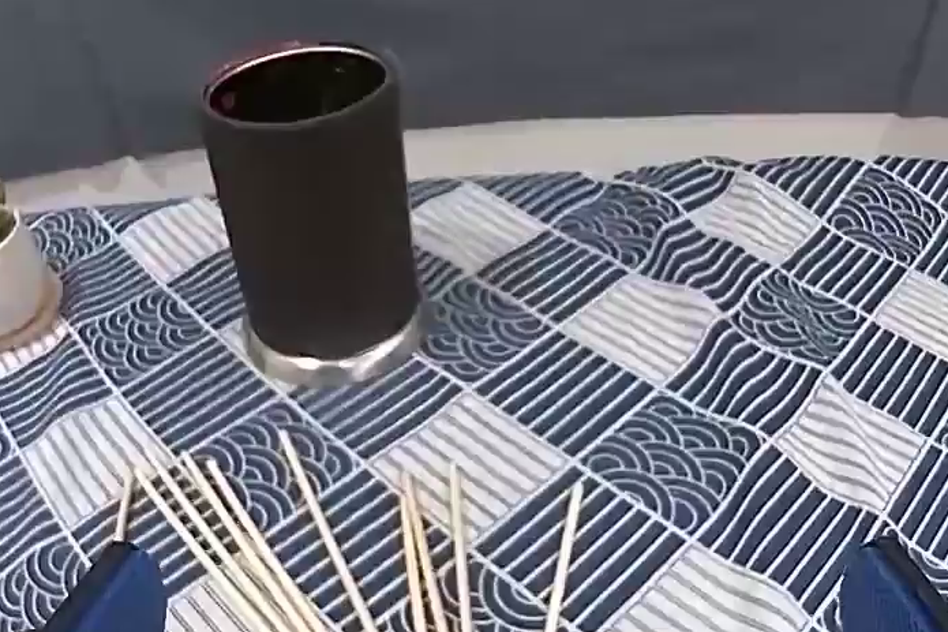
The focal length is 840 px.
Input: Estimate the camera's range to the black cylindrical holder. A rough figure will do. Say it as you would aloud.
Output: forty-two centimetres
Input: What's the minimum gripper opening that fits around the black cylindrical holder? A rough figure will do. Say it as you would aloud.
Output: ten centimetres
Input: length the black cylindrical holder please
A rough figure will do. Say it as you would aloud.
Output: nineteen centimetres
